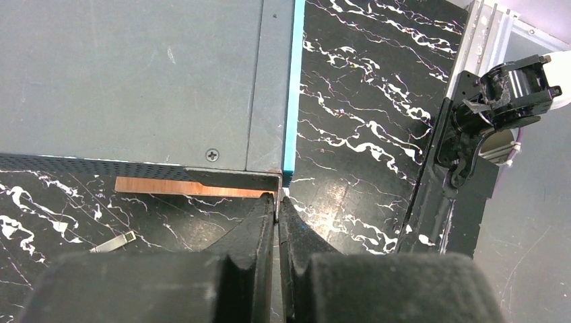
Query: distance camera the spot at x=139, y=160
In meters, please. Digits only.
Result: 0.117
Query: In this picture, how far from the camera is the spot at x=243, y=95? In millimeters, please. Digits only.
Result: 125
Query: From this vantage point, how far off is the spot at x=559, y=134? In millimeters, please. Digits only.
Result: 544
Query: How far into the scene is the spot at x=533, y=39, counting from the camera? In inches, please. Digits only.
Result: 23.3
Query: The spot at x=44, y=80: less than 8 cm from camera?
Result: no
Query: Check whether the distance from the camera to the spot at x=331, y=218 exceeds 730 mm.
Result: no
